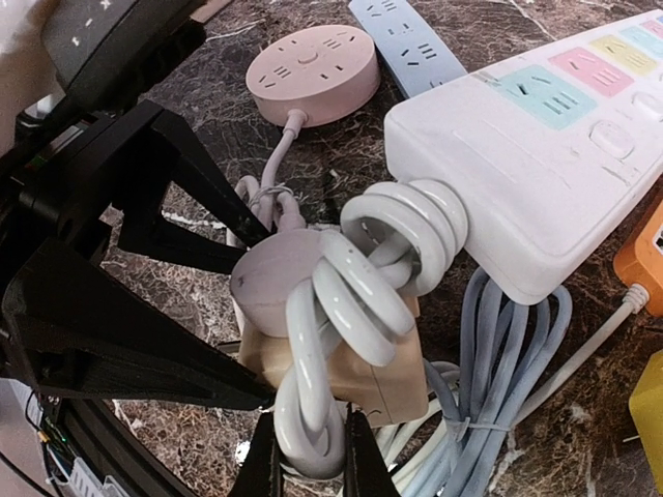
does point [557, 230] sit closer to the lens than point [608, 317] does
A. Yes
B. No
A
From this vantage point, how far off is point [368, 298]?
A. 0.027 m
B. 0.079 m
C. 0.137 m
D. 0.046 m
B
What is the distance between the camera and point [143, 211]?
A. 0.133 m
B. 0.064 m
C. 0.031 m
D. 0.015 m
A
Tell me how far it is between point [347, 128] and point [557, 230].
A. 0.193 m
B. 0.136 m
A
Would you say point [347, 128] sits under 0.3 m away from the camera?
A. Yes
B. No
A
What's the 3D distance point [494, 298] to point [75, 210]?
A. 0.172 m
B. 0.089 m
A
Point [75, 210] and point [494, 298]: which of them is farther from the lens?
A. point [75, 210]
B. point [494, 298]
B
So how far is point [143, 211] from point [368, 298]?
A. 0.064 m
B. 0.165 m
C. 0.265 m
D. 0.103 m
D
